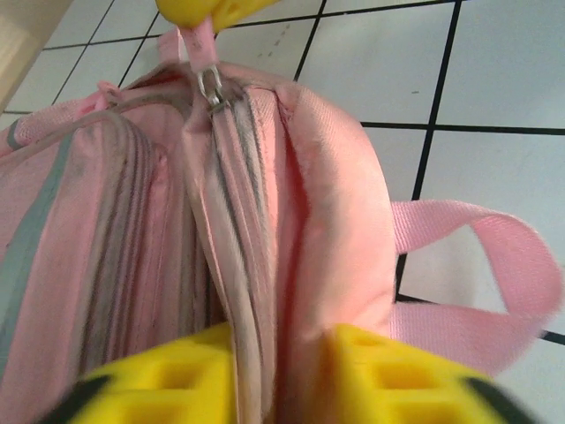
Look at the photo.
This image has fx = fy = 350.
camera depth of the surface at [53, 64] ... 42.9 cm
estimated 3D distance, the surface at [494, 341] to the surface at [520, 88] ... 13.5 cm
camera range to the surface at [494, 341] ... 15.1 cm
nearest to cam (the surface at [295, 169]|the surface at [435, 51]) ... the surface at [295, 169]
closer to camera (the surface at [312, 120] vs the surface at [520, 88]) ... the surface at [312, 120]
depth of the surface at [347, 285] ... 9.0 cm
